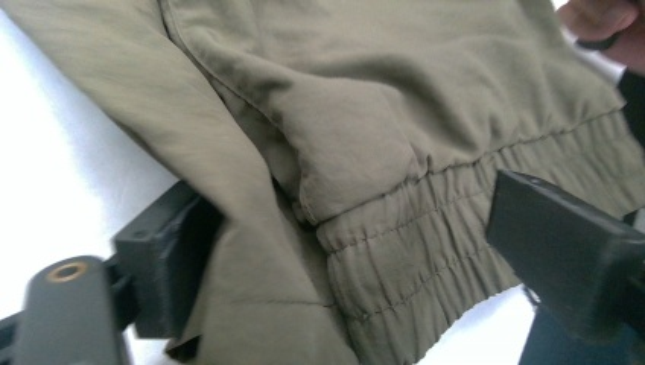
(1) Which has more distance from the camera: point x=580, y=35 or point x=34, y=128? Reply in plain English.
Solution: It's point x=580, y=35.
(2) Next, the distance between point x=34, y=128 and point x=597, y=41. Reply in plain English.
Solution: The distance is about 33.9 centimeters.
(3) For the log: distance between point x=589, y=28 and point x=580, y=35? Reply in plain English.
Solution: 0.7 centimeters
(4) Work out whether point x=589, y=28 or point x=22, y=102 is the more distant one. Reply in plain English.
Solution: The farther one is point x=589, y=28.
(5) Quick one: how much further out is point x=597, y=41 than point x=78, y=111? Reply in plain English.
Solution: Close to 10.4 centimeters.
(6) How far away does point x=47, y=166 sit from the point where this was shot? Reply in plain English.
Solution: I'd estimate 12.0 centimeters.
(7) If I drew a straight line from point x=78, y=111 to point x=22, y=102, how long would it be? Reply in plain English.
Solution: I get 1.9 centimeters.
